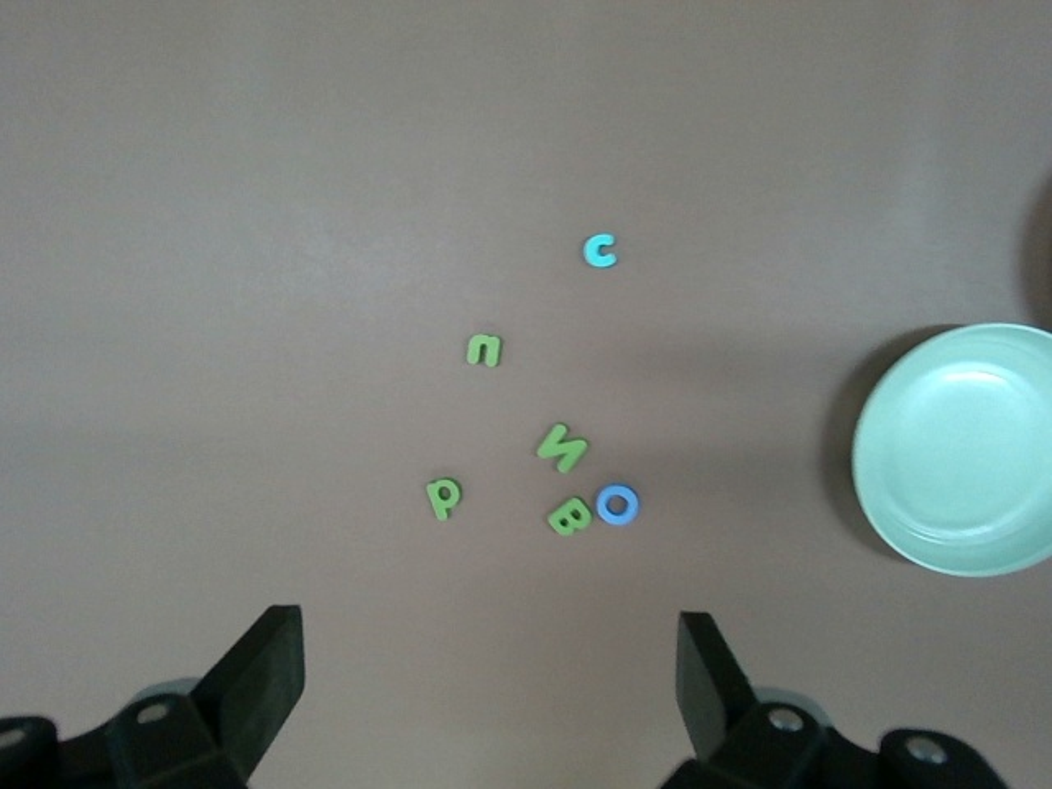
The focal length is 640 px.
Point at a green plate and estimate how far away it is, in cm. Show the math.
Position in the image: (950, 461)
Edges: (952, 331), (952, 574)
Apparent size = 574 - 331 = 243 px
Actual size: about 19.3 cm
Distance from the camera = focal length * actual size / apparent size = 640 * 19.3 / 243 = 50.8 cm
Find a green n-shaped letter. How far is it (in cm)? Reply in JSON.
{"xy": [571, 451], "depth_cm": 51.1}
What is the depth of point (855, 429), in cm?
51.1
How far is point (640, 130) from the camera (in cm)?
47.9
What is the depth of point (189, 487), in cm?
52.8
